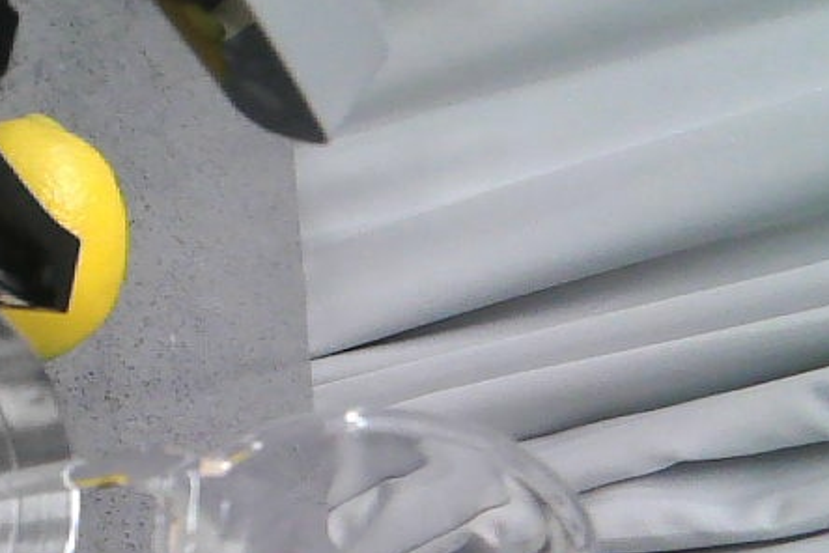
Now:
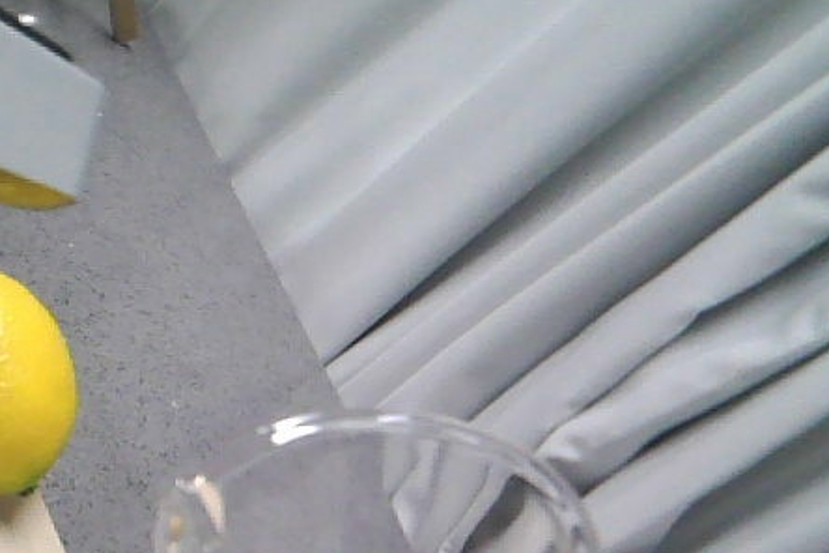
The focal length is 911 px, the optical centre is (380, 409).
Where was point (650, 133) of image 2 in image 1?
[696, 280]
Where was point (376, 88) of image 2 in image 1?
[464, 127]
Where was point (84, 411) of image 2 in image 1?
hidden
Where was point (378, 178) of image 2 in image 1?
[434, 210]
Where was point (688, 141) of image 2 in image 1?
[730, 303]
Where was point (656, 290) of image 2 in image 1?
[648, 423]
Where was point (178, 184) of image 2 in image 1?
[249, 131]
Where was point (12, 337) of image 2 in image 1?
[86, 217]
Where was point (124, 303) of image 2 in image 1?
[163, 222]
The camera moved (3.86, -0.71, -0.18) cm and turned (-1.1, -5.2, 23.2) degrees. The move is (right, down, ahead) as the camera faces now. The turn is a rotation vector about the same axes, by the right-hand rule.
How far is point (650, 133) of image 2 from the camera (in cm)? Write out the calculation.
Match in image 1: (696, 280)
Lens distortion: small
Without the rotation = (696, 280) rotated by (1.1, 5.2, -23.2) degrees = (707, 123)
Disparity in x = 707 - 650 = 57 px
Pixels from centre = 707 - 380 = 327 px
Depth = (focal length · move right - pixels from centre · move ahead) / disparity = (911 · 3.86 - 327 · (-0.18)) / 57 = (3516.46 - (-58.86)) / 57 = 3575.32 / 57 = 62.7 cm
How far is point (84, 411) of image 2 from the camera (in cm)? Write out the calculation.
Match in image 1: hidden, so can't triangulate
Depth by eye ≈ 45.9 cm
